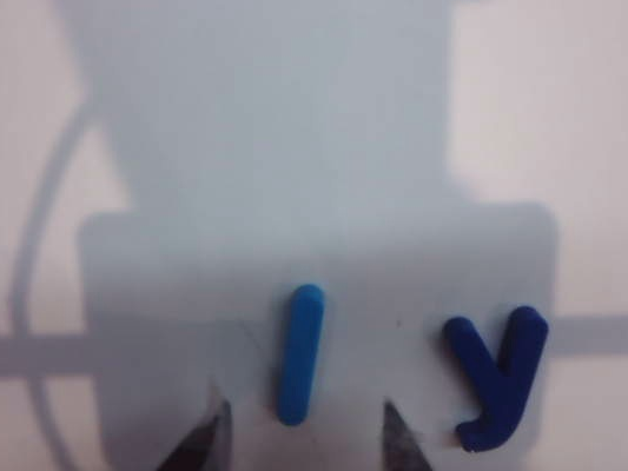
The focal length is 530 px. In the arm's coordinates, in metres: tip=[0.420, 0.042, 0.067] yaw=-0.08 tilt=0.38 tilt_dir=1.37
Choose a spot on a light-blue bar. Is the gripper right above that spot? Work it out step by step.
Light-blue bar: pixel (298, 355)
Spot straight below the gripper: (311, 349)
Offset right in the image ≈ -0.003 m
Offset up in the image ≈ -0.001 m
Image right, in the arm's axes = (cos(yaw), sin(yaw)) = (cos(-0.08), sin(-0.08)) = (0.997, -0.080)
Image up, in the arm's axes = (-sin(yaw), cos(yaw)) = (0.080, 0.997)
Move = offset right × image right + offset up × image up = -0.003 × (0.997, -0.080) + (-0.001) × (0.080, 0.997) = (-0.003, -0.001) m
New position = tip + move = (0.420, 0.042) + (-0.003, -0.001) = (0.417, 0.041) m
Length of the move = √((-0.003)² + (-0.001)²) = 0.003 m
Lined up (within 0.02 m)? 0.003 < 0.02, so yes
